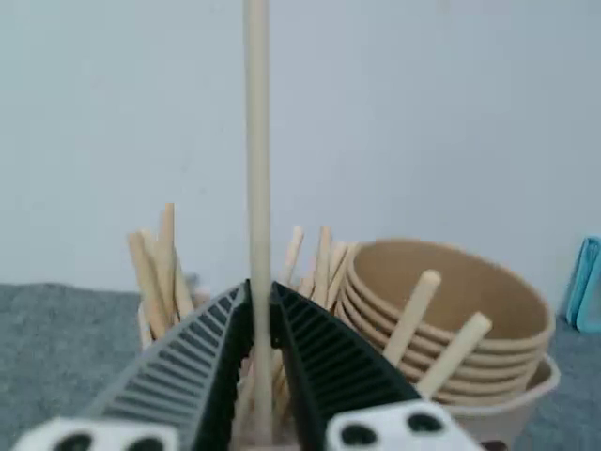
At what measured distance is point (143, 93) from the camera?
1.146 ft

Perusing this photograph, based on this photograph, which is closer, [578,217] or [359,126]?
[359,126]

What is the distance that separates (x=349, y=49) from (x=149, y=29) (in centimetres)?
16.5

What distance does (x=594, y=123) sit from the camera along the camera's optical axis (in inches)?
17.73

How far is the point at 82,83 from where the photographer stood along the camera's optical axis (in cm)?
33.7

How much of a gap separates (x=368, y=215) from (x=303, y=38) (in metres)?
0.18

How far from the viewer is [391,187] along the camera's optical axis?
0.43m

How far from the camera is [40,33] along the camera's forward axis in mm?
318

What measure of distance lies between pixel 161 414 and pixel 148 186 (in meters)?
0.33

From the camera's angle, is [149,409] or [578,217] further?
[578,217]

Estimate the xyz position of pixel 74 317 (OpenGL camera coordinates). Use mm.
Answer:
(-190, -77, -361)

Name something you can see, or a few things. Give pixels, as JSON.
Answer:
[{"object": "cups", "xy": [451, 290]}, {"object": "stick", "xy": [256, 142]}]

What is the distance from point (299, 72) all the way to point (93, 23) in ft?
0.54

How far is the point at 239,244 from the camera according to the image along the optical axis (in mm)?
421

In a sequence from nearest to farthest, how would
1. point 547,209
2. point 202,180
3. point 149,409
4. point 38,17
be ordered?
point 149,409 → point 38,17 → point 202,180 → point 547,209

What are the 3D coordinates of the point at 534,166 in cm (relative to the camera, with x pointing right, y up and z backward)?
(25.2, 6.3, -45.5)

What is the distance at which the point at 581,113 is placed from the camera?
0.44 m

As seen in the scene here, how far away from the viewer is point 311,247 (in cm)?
43.9
